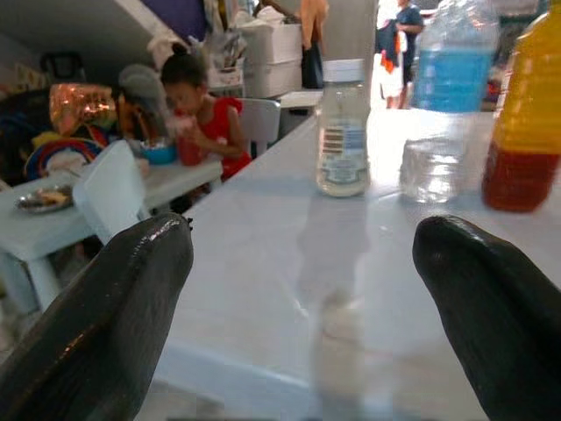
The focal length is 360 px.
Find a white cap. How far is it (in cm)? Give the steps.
Position in the image: (337, 70)
Opposite edges: (323, 70), (364, 70)
Span in the image = 364 - 323 = 41 px
Real span ≈ 3.9 cm
Depth = focal length · real span / span in the image = 360 · 3.9 / 41 = 34.2 cm
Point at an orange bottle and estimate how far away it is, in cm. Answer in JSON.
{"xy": [522, 160], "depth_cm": 33.2}
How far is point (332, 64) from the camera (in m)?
0.345
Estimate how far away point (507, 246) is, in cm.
7.4
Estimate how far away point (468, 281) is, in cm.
7.7
